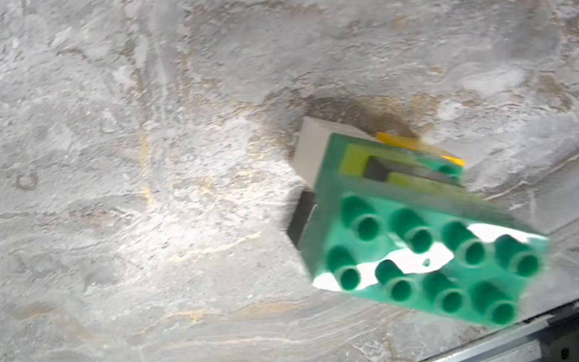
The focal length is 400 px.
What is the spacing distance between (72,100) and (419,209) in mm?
184

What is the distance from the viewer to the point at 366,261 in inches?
5.17

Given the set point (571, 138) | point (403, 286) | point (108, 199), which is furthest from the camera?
point (571, 138)

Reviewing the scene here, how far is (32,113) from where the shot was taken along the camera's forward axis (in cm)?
20.0

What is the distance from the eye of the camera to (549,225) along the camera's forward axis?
1.113 ft

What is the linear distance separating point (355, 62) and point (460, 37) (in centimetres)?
6.3

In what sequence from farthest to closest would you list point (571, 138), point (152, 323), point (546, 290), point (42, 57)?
point (546, 290)
point (571, 138)
point (152, 323)
point (42, 57)

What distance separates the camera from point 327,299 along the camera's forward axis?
1.009ft

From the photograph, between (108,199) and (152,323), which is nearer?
(108,199)

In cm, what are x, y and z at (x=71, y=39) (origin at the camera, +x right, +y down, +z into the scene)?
(-11.9, -7.4, 19.6)

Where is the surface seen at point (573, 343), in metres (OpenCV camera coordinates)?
(0.203, 0.114, 0.373)

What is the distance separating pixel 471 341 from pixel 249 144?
0.24 metres

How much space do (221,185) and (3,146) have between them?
0.14 metres

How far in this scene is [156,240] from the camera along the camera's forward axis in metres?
0.25

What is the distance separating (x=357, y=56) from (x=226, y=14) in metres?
0.08

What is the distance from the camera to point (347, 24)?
24.4 centimetres

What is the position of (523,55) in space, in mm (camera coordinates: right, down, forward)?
(133, -71, 285)

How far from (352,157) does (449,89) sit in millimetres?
118

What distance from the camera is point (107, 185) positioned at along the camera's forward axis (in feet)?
0.75

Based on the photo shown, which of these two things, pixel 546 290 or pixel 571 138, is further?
pixel 546 290

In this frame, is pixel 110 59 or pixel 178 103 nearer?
pixel 110 59

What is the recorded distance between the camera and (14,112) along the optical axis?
7.75 inches

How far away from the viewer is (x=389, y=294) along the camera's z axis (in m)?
0.13
